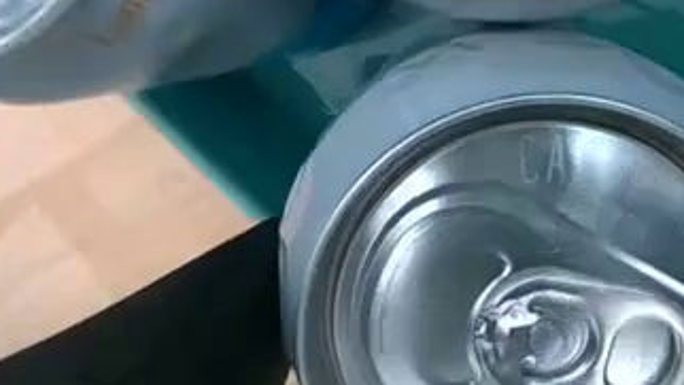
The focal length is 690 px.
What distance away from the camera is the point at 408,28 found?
0.178 m

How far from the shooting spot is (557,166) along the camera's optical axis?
70mm

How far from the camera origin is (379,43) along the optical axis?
0.183 meters

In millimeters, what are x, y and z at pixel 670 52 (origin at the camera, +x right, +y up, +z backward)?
(84, 36, -164)

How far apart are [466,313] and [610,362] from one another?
1.7 centimetres

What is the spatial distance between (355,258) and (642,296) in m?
0.031

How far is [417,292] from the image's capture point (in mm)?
76

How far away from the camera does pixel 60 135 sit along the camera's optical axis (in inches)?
8.68

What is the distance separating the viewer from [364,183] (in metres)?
0.074

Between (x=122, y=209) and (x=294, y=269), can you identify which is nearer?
(x=294, y=269)

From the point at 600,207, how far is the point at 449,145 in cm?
1.7

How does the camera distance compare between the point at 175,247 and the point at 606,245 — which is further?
the point at 175,247

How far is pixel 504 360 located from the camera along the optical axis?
0.075 m

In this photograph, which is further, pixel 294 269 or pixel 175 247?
pixel 175 247

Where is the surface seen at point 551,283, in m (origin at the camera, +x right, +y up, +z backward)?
(0.022, -0.010, -0.072)

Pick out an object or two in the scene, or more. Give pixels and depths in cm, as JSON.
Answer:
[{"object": "silver-topped soda can", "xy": [527, 305], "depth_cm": 7.3}]

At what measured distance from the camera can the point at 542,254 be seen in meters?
0.072
